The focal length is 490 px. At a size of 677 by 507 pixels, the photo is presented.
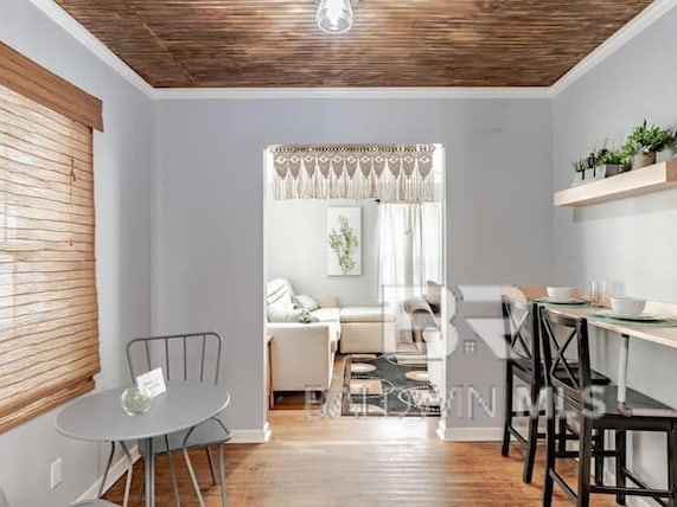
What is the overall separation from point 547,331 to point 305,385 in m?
2.45

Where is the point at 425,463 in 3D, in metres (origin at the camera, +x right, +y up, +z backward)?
(0.54, -1.31, -3.01)

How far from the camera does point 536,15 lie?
2.33 metres

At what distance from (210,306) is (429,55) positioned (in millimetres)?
2161

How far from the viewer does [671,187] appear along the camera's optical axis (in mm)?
2139

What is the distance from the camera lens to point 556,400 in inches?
99.0

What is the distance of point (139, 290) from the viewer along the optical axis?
10.3ft

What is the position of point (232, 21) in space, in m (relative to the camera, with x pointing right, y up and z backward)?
(-0.52, 1.13, -2.38)

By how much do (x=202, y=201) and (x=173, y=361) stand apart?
1133 mm

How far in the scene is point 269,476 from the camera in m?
2.86

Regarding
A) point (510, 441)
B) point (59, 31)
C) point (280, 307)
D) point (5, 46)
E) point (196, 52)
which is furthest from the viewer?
point (280, 307)

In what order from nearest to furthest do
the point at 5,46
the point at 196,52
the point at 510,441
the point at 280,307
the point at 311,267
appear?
the point at 5,46 → the point at 196,52 → the point at 510,441 → the point at 280,307 → the point at 311,267

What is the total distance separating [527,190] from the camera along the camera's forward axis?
3398 millimetres

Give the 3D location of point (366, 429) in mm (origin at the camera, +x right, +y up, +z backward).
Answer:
(208, -1286, -3542)

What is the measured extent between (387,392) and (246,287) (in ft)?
6.07

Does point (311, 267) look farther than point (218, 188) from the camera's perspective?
Yes

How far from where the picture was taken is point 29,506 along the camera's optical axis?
2.07 metres

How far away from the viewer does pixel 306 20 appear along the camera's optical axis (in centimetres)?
237

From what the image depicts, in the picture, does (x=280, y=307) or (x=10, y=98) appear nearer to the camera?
(x=10, y=98)

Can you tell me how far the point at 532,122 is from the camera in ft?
11.1

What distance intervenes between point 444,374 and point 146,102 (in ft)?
9.13

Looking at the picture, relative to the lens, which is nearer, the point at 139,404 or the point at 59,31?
the point at 139,404

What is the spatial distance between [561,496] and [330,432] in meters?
1.54
